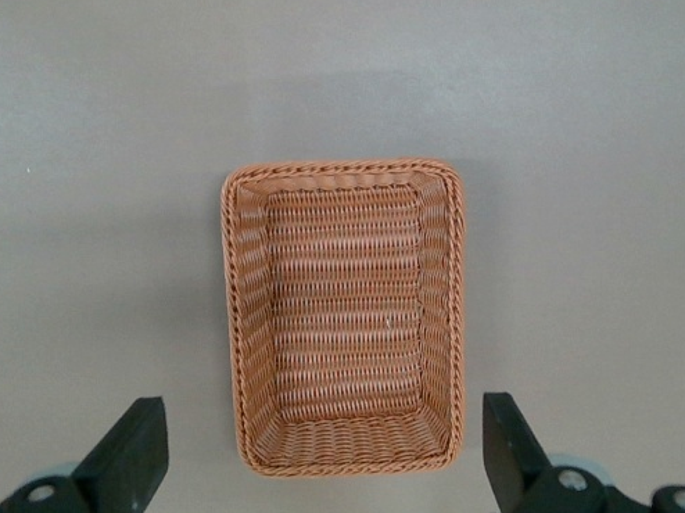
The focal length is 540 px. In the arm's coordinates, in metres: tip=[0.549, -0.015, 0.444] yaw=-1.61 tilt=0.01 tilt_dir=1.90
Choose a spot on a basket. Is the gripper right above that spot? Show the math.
Basket: pixel (344, 251)
Where the gripper would land: (352, 215)
Offset right in the image ≈ -0.009 m
Offset up in the image ≈ -0.040 m
Image right, in the arm's axes = (cos(yaw), sin(yaw)) = (cos(-1.61), sin(-1.61)) = (-0.039, -0.999)
Image up, in the arm's axes = (-sin(yaw), cos(yaw)) = (0.999, -0.039)
Move = offset right · image right + offset up · image up = -0.009 · (-0.039, -0.999) + (-0.040) · (0.999, -0.039) = (-0.040, 0.011) m
Goal = tip + move = (0.549, -0.015) + (-0.040, 0.011) = (0.509, -0.004) m
Length of the move = √((-0.040)² + 0.011²) = 0.041 m
Lined up (within 0.02 m)? 0.041 ≥ 0.02, so no
